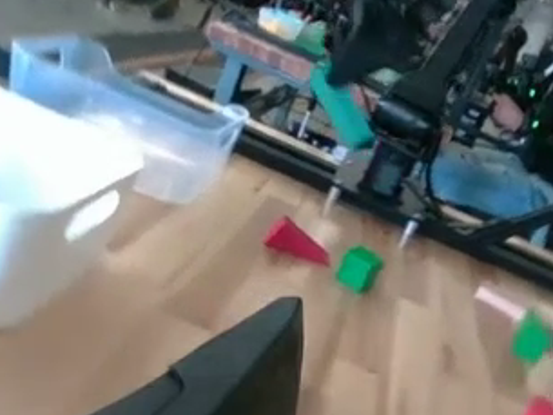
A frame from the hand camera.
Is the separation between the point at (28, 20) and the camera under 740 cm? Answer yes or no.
yes

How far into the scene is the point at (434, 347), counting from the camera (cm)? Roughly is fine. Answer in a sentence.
Its depth is about 50 cm.

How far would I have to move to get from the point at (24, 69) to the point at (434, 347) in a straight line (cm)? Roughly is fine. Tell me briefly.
Roughly 44 cm in a straight line.

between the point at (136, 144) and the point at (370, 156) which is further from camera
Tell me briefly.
The point at (370, 156), by depth.

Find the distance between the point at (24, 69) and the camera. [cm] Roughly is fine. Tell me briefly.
Around 57 cm.

